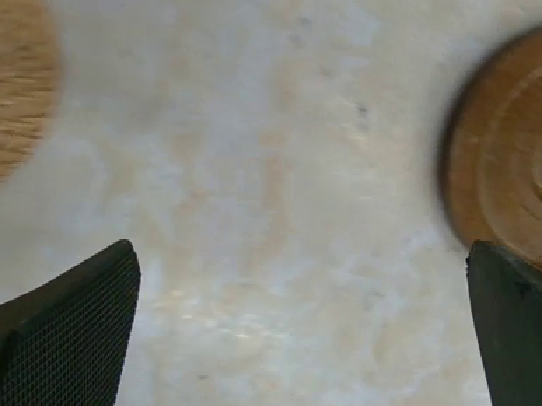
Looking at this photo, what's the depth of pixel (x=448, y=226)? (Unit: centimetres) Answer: 24
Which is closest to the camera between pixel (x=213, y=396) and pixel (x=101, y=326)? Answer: pixel (x=101, y=326)
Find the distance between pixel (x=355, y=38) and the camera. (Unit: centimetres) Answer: 21
